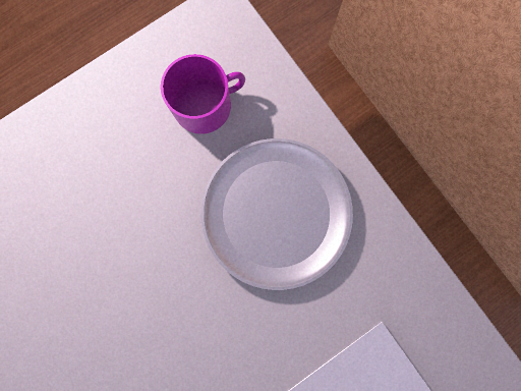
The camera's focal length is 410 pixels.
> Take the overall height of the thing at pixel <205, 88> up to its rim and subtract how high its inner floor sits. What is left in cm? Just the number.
7.3
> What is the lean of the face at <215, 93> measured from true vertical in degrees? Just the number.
90
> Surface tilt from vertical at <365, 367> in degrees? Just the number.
90
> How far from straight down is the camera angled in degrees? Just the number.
8
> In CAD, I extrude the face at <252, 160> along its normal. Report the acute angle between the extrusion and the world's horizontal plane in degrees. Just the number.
70
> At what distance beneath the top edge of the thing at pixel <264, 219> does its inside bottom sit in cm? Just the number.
1.7
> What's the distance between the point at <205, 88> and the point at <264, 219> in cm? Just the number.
22.7
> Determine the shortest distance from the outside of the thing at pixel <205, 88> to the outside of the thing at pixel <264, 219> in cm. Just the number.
4.9
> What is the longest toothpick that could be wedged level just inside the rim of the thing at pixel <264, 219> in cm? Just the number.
21.5
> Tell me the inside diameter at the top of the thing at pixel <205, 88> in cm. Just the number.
8.6
